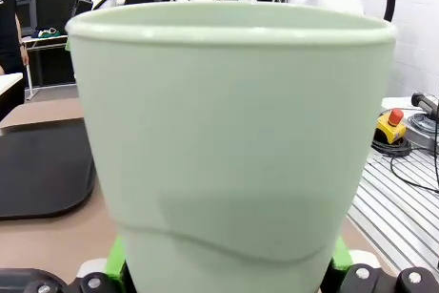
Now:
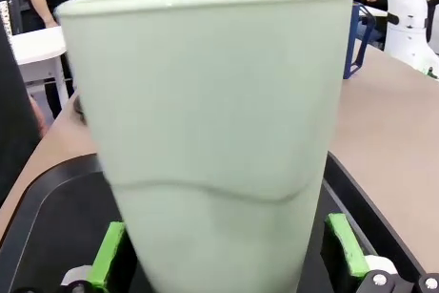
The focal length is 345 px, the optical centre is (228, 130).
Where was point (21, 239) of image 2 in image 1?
out of view
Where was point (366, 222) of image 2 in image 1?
out of view
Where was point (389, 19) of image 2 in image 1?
hidden
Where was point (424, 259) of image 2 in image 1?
out of view
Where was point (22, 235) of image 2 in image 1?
out of view
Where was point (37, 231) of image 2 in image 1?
out of view
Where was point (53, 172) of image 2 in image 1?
out of view
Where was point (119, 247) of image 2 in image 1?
on the gripper
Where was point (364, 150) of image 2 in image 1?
out of view
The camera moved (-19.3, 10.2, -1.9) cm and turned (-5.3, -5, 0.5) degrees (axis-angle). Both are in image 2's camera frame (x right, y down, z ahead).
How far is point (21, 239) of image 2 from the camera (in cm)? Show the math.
Match in image 1: out of view, so can't triangulate
Depth ≈ 21.0 cm
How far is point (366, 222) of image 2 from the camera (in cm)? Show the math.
Match in image 1: out of view, so can't triangulate
Depth ≈ 21.7 cm
